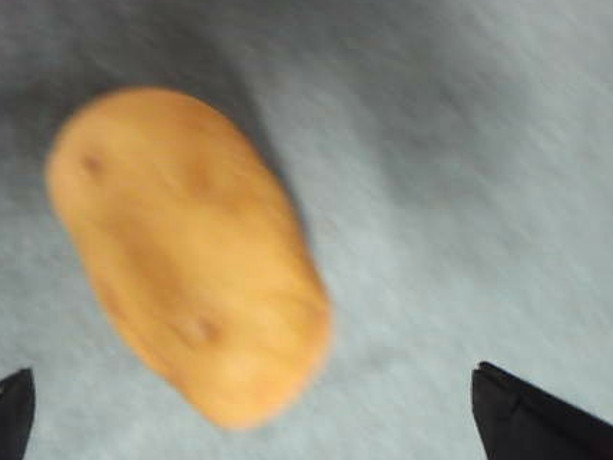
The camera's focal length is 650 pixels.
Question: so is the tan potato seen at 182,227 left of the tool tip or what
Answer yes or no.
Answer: yes

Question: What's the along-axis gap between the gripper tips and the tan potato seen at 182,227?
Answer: about 3.1 centimetres

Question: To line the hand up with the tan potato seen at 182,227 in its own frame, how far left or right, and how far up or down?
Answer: 1.7 centimetres to the left / 2.5 centimetres up

